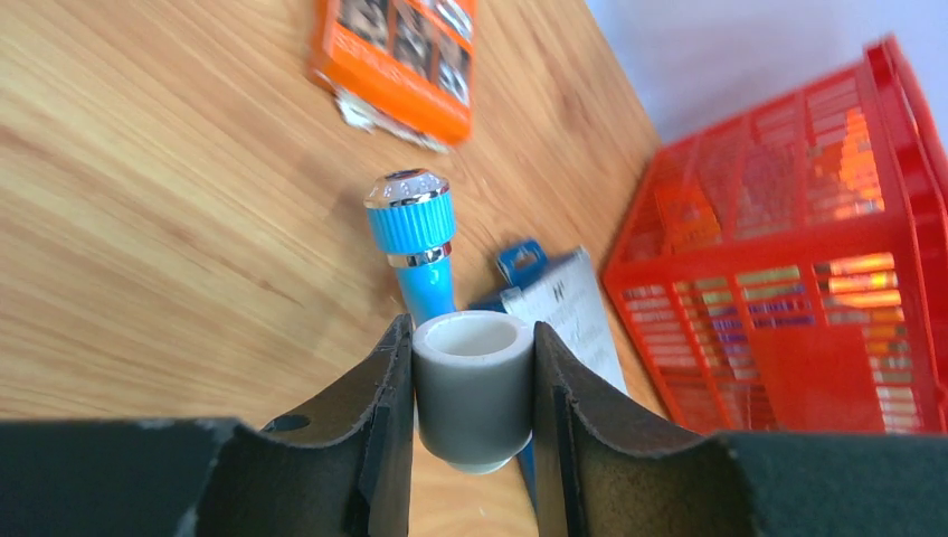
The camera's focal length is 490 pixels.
Q: Say the depth of the orange box at (392, 45). Measure in millimetres. Reply in plain English.
A: From the viewpoint of this photo, the orange box at (392, 45) is 251 mm away.
Q: How far is the chrome cap at (409, 187) beyond where the jaws currently end, along the gripper axis (millimetres)? Reply in plain English.
A: The fingertips would draw even with the chrome cap at (409, 187) after a forward move of 72 mm.
Q: how far sideways is the chrome cap at (409, 187) from the tool tip
Measure in millimetres. Reply in plain English.
A: The lateral shift required before the jaws line up with the chrome cap at (409, 187) is 29 mm to the left.
Q: does the gripper need to shift left to line up with the orange box at (392, 45)
A: yes
